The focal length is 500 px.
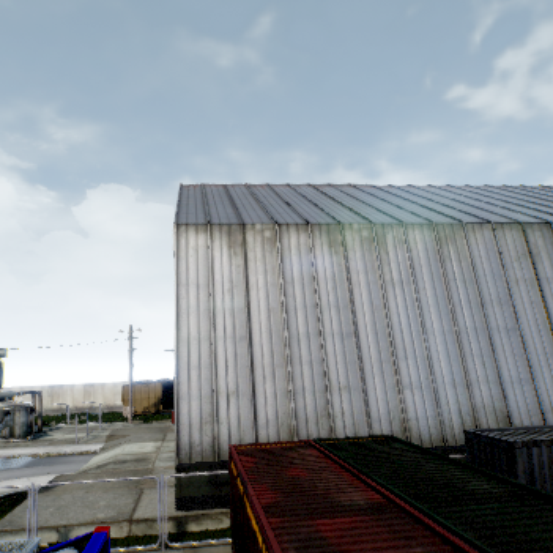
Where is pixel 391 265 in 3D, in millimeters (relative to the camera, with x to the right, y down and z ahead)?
(4965, -457, 22069)

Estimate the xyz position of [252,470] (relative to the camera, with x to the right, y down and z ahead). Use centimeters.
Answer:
(-59, 476, 1224)

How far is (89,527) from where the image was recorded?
16.1 m

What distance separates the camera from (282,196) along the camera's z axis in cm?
2965

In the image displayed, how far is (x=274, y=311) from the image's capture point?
20466 mm

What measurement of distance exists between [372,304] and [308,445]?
7.60 metres

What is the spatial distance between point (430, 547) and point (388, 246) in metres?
16.5

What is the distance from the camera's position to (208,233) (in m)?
21.3

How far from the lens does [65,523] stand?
16.2m

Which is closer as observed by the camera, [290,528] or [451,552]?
[451,552]

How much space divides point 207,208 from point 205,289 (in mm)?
5561

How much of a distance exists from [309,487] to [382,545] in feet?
11.6

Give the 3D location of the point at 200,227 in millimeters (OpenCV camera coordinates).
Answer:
(-3250, -2063, 21459)

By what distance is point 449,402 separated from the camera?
2002cm

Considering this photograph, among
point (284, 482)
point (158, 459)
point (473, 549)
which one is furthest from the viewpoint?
point (158, 459)

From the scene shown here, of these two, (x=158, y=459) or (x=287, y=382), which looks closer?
(x=287, y=382)

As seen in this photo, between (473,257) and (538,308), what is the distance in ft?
11.3

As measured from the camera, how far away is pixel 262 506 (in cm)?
908

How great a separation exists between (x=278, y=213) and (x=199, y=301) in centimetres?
663

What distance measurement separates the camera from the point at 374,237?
73.4 ft

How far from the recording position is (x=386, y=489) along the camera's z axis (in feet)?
32.1

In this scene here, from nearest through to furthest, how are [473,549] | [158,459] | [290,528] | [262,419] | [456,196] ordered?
[473,549] → [290,528] → [262,419] → [158,459] → [456,196]

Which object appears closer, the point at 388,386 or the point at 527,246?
the point at 388,386
